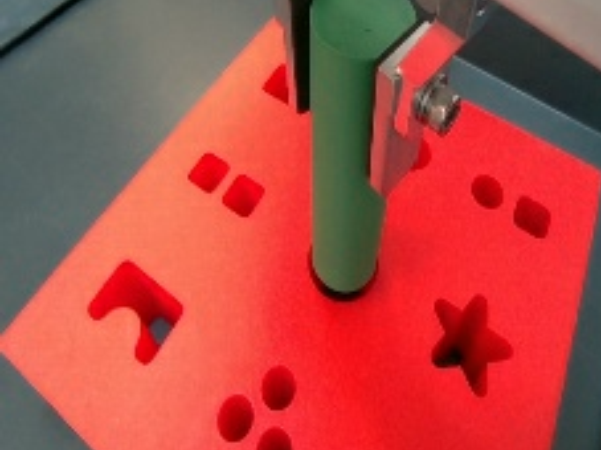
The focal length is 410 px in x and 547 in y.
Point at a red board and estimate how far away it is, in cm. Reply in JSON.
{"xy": [432, 350], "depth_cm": 18.9}
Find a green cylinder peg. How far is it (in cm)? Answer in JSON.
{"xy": [353, 22], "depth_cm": 12.7}
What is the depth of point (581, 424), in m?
0.220
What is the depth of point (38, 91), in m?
0.337
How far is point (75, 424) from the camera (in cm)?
17.2
